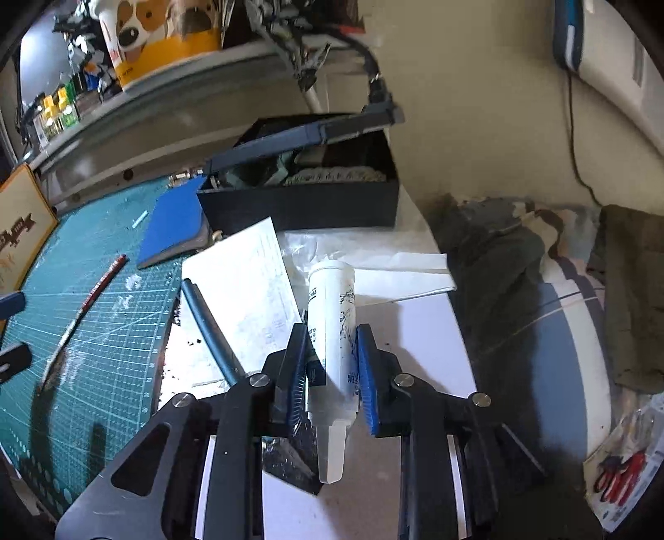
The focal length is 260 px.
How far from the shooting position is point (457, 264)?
465 millimetres

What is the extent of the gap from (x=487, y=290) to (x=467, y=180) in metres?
0.253

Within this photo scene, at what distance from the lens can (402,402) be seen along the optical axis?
0.071 m

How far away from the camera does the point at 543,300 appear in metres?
0.297

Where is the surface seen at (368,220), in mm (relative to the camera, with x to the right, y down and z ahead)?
(27, -32, 176)

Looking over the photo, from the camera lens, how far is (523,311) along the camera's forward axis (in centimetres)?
31.7

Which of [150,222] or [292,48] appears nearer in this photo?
[292,48]

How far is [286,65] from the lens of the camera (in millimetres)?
194

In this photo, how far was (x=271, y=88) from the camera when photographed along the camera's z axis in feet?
1.035

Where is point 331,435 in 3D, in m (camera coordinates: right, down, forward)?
(0.001, 0.070, 0.091)

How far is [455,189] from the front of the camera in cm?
50.3

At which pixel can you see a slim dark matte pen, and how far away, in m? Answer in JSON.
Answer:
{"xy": [208, 320], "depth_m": 0.139}

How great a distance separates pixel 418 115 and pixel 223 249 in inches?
16.02

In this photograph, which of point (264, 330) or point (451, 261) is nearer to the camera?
point (264, 330)

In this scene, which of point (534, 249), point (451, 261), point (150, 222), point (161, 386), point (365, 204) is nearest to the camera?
point (161, 386)

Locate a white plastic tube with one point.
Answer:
(332, 316)

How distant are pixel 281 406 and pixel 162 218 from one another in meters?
0.223

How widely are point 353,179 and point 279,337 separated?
0.122 meters

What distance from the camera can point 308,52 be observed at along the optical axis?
6.70 inches
